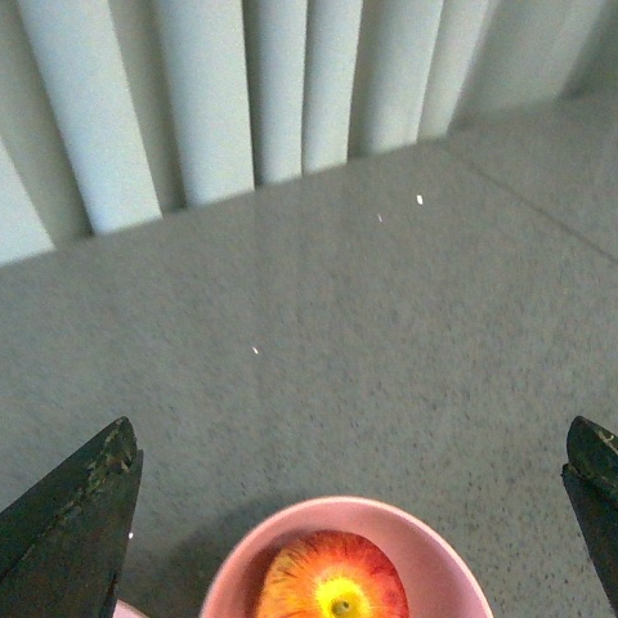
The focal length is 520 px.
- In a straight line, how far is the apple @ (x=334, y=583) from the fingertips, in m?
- roughly 0.15 meters
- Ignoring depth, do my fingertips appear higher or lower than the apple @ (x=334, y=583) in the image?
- higher
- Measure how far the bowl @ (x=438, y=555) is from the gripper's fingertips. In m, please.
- roughly 0.17 meters
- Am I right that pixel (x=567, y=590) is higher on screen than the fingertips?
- no
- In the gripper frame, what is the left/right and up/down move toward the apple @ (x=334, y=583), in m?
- right: 0.01 meters / down: 0.14 meters
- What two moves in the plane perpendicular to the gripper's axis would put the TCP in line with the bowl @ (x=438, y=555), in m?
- right: 0.06 meters / down: 0.14 meters
